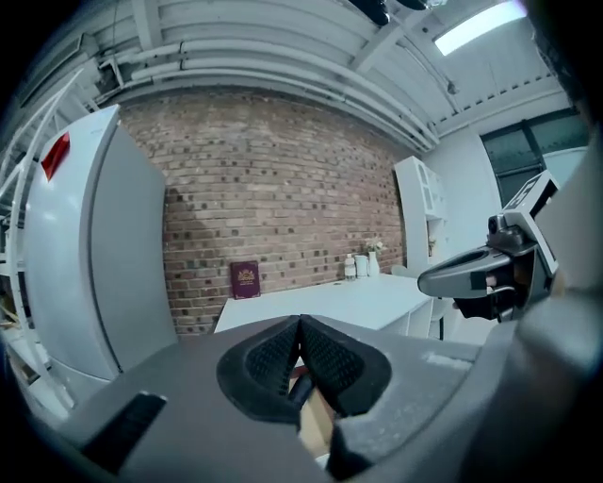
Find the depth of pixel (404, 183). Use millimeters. About 1338 millimeters.
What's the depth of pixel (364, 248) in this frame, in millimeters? About 1199 millimeters.
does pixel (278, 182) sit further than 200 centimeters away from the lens No.
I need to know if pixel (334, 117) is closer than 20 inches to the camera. No.
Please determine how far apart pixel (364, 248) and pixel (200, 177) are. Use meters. About 1.361 meters.
